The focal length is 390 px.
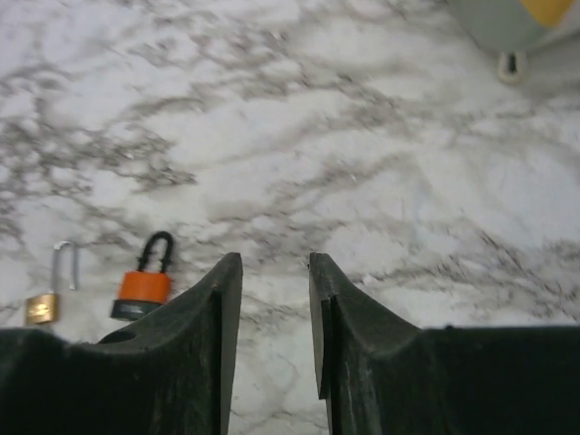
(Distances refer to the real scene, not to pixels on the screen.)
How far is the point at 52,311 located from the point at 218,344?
344 millimetres

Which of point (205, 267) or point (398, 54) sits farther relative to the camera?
point (398, 54)

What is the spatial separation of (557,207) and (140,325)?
32.2 cm

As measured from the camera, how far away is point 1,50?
532mm

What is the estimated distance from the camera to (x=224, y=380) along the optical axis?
0.349ft

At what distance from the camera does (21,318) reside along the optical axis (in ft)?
1.25

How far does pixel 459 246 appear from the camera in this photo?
0.31m

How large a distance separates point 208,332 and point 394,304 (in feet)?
0.80

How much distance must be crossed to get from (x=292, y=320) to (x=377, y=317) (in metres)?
0.24

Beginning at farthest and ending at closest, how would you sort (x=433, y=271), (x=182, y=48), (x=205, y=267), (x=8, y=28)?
(x=8, y=28) → (x=182, y=48) → (x=205, y=267) → (x=433, y=271)

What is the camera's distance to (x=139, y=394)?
0.171 ft

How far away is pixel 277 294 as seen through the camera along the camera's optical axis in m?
0.33

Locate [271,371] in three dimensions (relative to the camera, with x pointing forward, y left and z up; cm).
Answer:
(31.0, 1.4, -12.2)

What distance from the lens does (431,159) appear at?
33.4cm

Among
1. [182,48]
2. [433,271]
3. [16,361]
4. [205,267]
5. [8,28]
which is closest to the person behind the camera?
[16,361]

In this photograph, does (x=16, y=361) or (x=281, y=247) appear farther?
(x=281, y=247)

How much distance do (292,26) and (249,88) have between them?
8.8 centimetres

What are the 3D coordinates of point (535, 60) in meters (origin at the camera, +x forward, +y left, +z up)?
(0.339, -0.219, 0.140)

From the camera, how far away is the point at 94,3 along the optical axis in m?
0.52

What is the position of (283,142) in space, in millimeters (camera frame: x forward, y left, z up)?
(375, 6, 72)

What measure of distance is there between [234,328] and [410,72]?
326mm

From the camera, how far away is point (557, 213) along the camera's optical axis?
11.65 inches

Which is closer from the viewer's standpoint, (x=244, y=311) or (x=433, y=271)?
(x=433, y=271)
